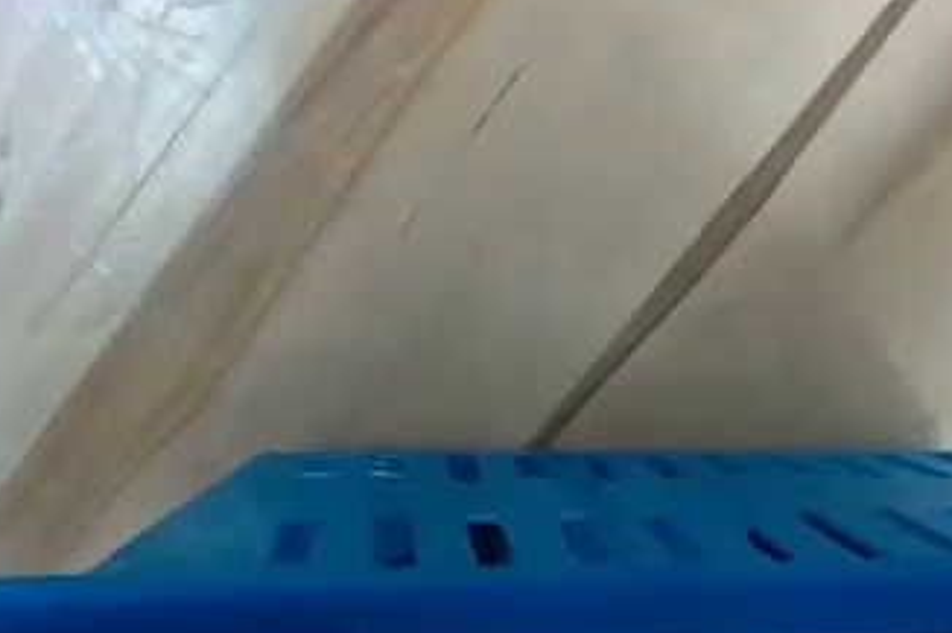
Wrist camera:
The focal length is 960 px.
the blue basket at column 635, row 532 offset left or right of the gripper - Left by 0.4cm.
